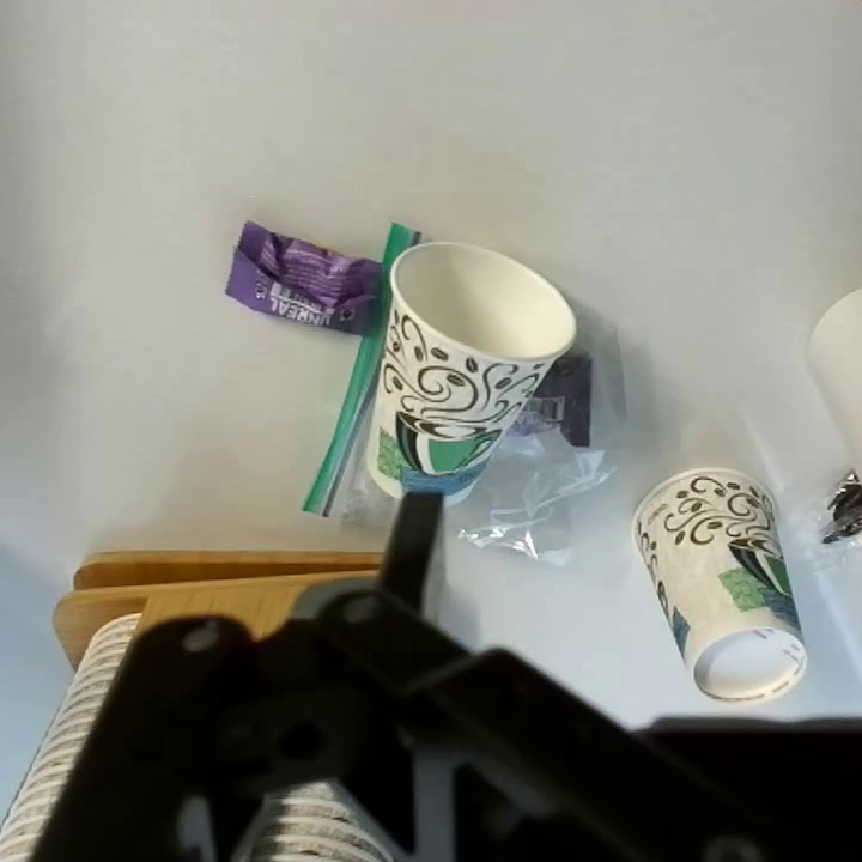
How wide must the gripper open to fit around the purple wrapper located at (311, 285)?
4.0 cm.
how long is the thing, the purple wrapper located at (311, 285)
7.1 cm.
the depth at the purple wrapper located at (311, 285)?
43.2 cm.
